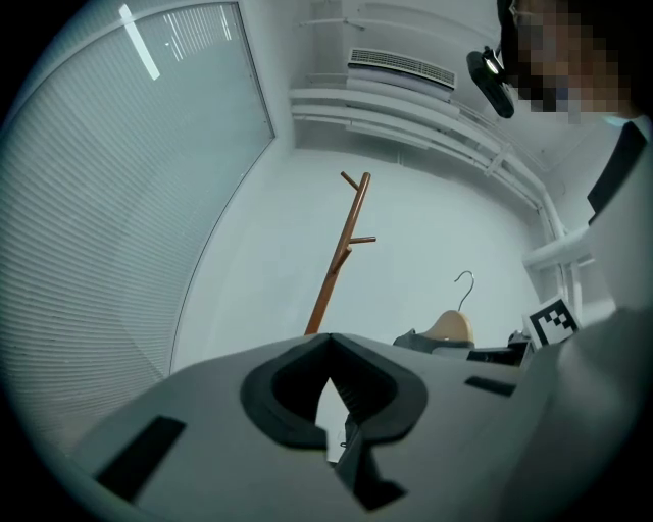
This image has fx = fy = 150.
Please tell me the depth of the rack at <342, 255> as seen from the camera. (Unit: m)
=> 0.313 meters, roughly.
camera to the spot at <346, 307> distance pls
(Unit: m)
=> The camera is 0.848 meters from the spot at <346, 307>.
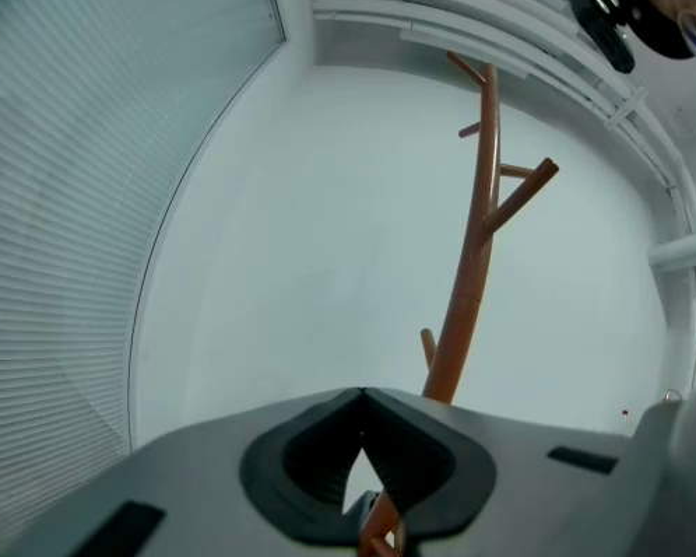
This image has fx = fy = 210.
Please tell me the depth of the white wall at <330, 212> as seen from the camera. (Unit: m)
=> 0.750 meters, roughly.
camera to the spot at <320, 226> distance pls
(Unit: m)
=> The camera is 0.747 meters from the spot at <320, 226>.
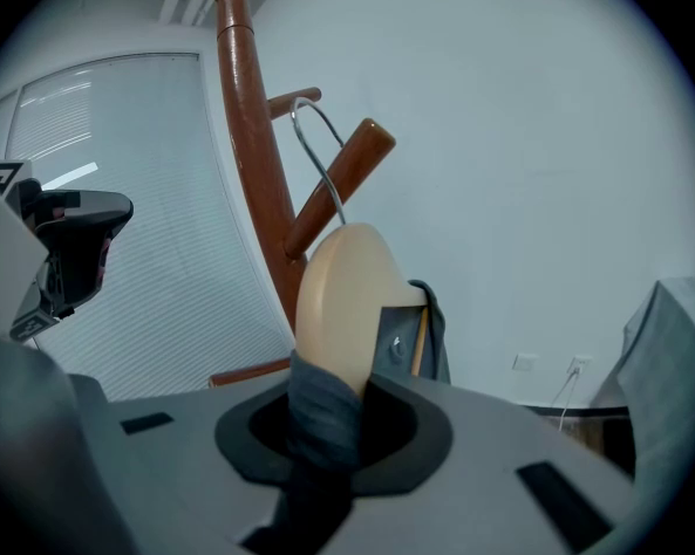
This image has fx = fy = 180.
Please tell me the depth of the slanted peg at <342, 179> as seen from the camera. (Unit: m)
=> 0.074 meters, roughly.
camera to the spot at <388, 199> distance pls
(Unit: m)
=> The camera is 0.580 meters from the spot at <388, 199>.
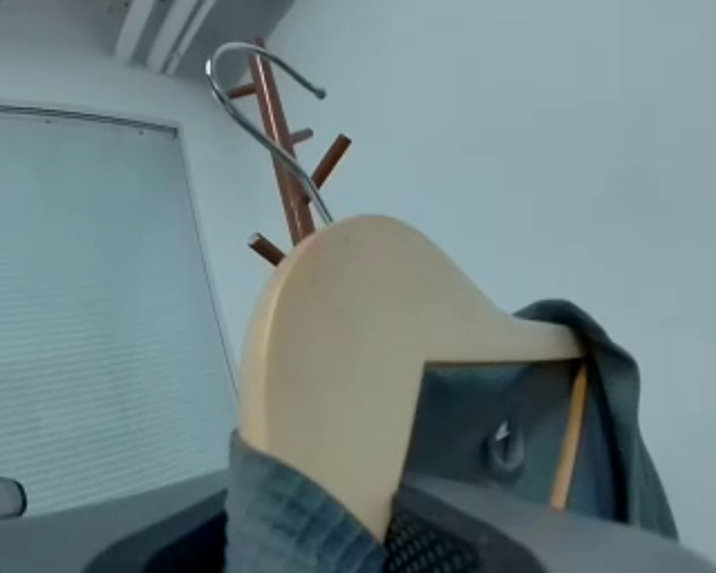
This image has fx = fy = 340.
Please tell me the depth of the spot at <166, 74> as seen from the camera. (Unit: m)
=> 1.129 meters, roughly.
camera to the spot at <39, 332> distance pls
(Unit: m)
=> The camera is 0.625 meters from the spot at <39, 332>.
